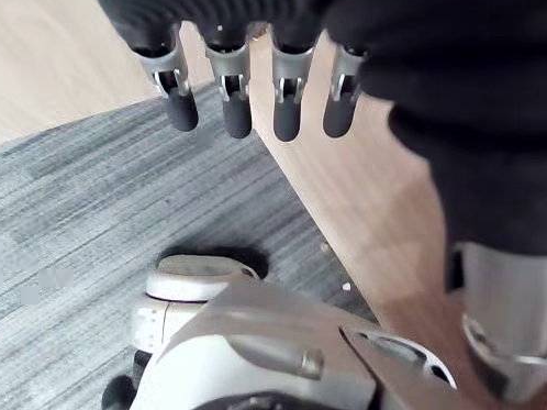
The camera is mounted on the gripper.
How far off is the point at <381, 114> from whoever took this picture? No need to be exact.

approximately 60 cm

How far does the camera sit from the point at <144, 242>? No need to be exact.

approximately 57 cm

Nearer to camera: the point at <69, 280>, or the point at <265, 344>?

the point at <265, 344>

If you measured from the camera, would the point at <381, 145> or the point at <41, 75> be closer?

the point at <41, 75>

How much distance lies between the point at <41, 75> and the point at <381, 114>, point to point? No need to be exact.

approximately 51 cm

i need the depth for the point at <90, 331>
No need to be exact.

approximately 55 cm

